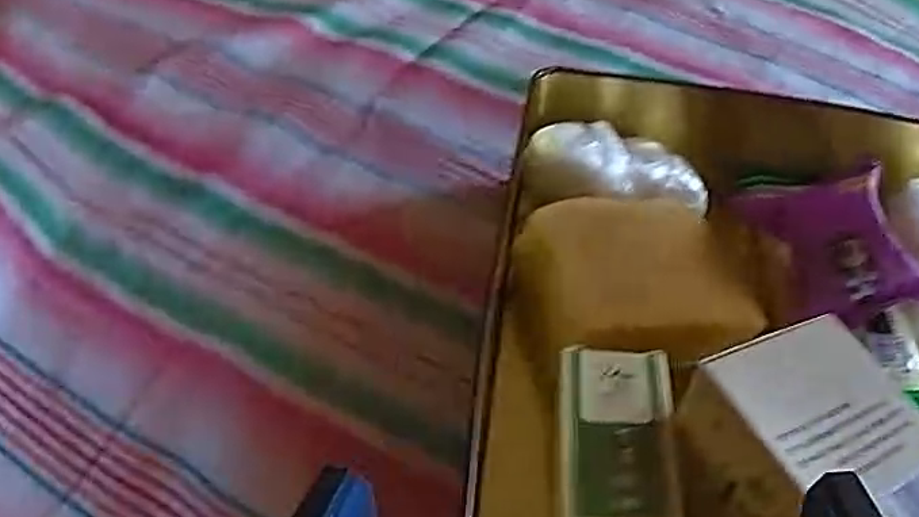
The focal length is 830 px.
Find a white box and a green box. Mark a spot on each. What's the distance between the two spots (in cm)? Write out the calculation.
White box: at (876, 452), depth ~ 20.2 cm
Green box: at (619, 452), depth ~ 21.8 cm
Difference across the image ~ 6.6 cm
Depth difference = 21.8 - 20.2 = 1.6 cm
Total distance = sqrt(difference across the image**2 + depth difference**2) = sqrt(6.6**2 + 1.6**2) = 6.8 cm
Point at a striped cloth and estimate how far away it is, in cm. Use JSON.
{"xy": [118, 154], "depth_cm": 31.3}
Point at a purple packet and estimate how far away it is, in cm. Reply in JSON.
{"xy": [842, 249], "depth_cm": 26.8}
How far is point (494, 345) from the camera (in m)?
0.218
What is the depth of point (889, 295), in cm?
26.8
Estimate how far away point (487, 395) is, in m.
0.203
